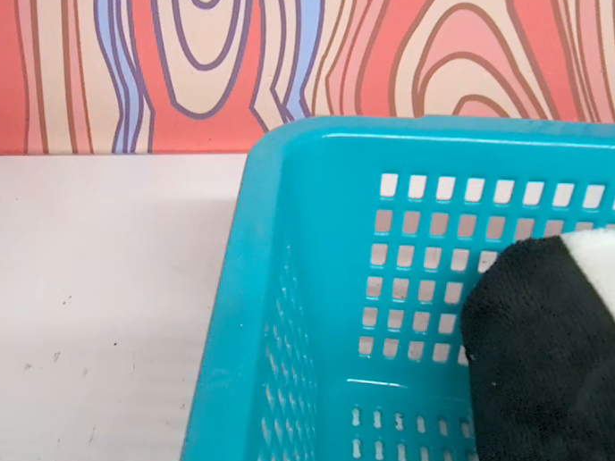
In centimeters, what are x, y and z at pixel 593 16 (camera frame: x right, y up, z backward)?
(18.7, 13.2, -46.1)

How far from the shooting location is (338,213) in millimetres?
228

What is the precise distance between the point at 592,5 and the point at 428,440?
33.1cm

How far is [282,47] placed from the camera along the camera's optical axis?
17.10 inches

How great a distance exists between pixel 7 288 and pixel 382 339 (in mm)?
199

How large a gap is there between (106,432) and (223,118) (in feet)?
0.87

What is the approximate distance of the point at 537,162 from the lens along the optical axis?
225 mm

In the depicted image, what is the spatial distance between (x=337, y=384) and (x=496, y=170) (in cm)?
10.4

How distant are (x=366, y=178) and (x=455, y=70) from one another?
0.27 m

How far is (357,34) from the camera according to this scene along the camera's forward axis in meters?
0.44

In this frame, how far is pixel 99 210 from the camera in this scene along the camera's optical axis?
36.3 centimetres

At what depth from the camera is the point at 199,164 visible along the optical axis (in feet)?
1.36

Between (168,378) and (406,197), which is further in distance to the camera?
(168,378)

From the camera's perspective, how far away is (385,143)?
0.712 feet

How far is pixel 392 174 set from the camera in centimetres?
22.3

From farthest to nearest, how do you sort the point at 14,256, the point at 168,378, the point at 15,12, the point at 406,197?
1. the point at 15,12
2. the point at 14,256
3. the point at 168,378
4. the point at 406,197

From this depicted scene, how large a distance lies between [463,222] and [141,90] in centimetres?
28.1

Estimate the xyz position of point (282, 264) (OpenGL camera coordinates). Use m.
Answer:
(-0.009, -0.011, -0.188)

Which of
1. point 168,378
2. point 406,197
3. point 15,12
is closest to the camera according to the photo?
point 406,197

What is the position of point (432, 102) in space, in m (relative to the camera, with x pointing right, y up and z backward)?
(0.085, 0.084, -0.471)

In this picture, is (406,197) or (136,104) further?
(136,104)

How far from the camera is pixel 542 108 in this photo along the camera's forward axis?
490mm
